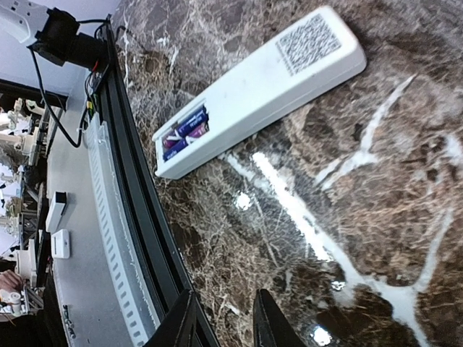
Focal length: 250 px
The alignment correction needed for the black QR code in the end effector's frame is 4 centimeters to the right and 10 centimeters up.
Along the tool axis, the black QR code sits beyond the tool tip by 6 centimeters.
